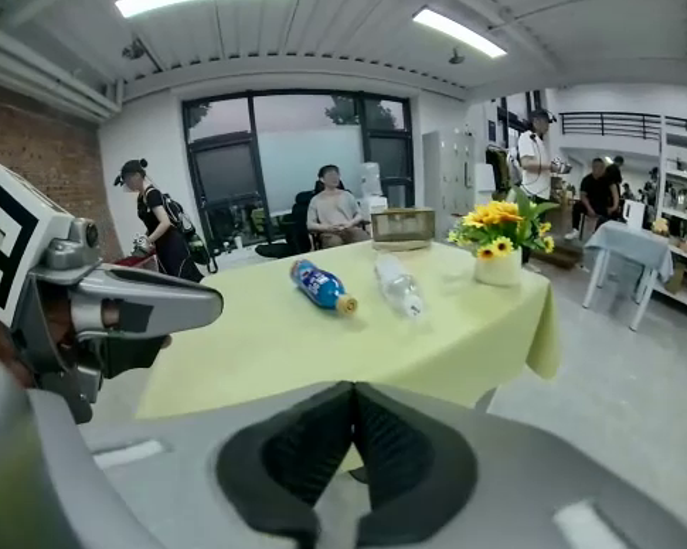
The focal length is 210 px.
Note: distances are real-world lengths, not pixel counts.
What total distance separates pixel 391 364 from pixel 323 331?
0.124 meters

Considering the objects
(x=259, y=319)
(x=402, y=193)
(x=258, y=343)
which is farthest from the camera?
(x=402, y=193)

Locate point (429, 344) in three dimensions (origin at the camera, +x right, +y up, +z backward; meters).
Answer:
(0.118, -0.096, -0.271)

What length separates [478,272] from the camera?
16.52 inches

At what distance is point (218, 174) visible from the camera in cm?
265.6

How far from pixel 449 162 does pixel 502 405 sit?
11.186 feet

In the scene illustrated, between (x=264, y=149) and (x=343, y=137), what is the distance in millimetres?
1241

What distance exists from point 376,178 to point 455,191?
147.9 centimetres

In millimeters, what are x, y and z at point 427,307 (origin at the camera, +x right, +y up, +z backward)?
(147, -59, -357)

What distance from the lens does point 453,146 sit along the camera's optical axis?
9.541 ft

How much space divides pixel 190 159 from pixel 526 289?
3.597 m

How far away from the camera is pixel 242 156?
2690 millimetres

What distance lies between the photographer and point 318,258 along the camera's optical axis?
2.308 ft

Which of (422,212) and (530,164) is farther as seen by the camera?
(530,164)

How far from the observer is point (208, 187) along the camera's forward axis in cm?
266.1

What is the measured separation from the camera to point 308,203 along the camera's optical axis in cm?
266.5

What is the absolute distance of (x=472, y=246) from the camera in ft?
1.329

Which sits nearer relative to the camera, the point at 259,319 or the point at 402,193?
the point at 259,319

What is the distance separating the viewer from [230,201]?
110.50 inches

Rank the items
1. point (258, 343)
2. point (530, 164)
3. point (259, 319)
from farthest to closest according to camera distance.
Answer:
point (530, 164) > point (259, 319) > point (258, 343)

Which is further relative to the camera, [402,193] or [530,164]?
[402,193]

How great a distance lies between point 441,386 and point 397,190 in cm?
394.5

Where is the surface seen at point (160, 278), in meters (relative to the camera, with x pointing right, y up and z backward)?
(-0.144, -0.002, -0.141)
